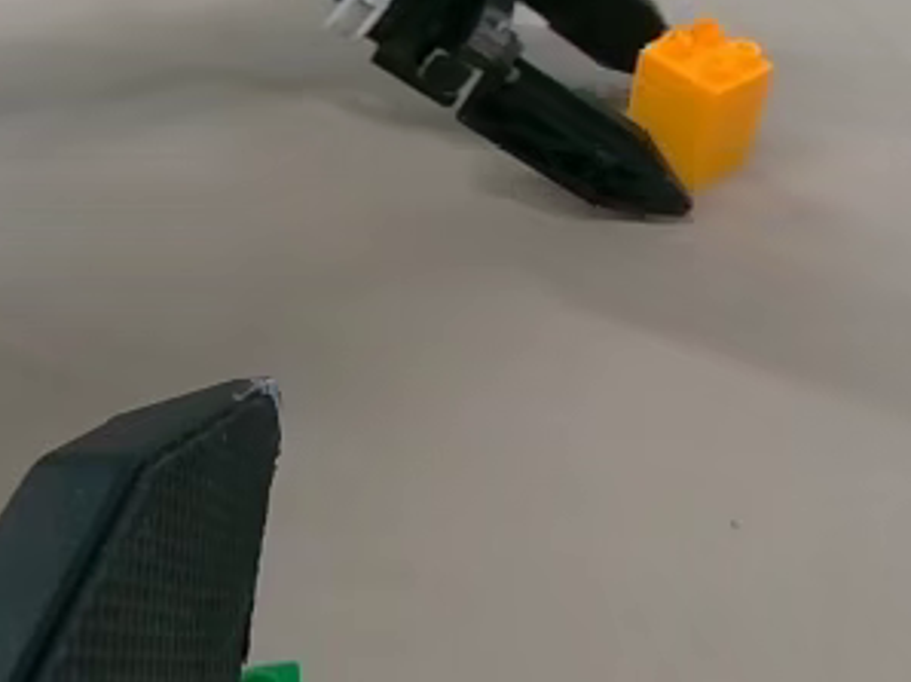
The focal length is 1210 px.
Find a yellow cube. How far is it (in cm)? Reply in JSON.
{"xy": [701, 81], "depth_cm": 35.3}
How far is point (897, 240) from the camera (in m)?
0.367
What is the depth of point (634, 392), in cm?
29.8
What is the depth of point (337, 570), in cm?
24.4
